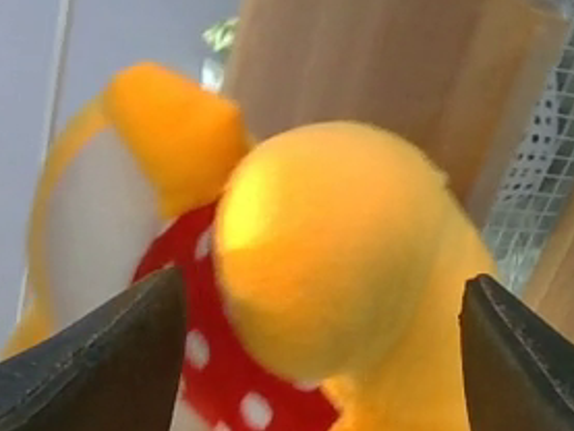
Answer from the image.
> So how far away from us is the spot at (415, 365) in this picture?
About 15.8 cm
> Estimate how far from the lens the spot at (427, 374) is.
About 15.9 cm
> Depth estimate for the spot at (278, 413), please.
About 17.4 cm
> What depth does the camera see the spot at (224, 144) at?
About 19.8 cm
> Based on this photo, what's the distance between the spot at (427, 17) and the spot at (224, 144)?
About 6.5 cm
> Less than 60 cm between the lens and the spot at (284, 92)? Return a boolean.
True
